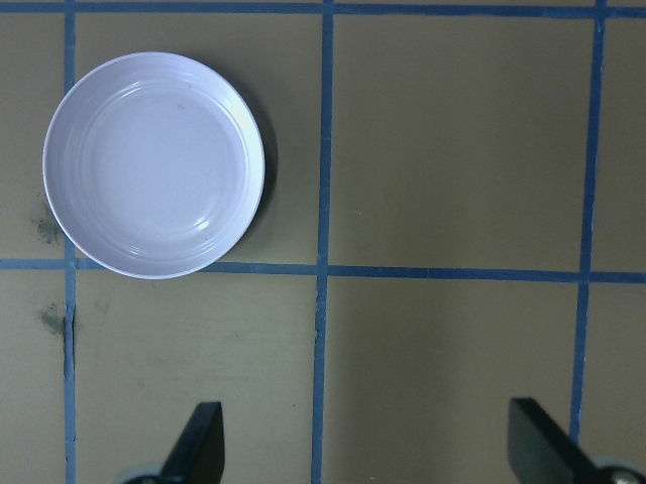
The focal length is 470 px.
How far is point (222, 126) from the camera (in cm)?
42.6
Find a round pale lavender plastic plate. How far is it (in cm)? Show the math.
Position in the image: (153, 160)
Edge pixels: (153, 52), (153, 278)
Span in the image = 278 - 52 = 226 px
Actual span ≈ 19.7 cm
Distance from the camera = focal length · actual span / span in the image = 470 · 19.7 / 226 = 41.0 cm
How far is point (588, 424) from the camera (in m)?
0.433
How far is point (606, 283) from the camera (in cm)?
42.5
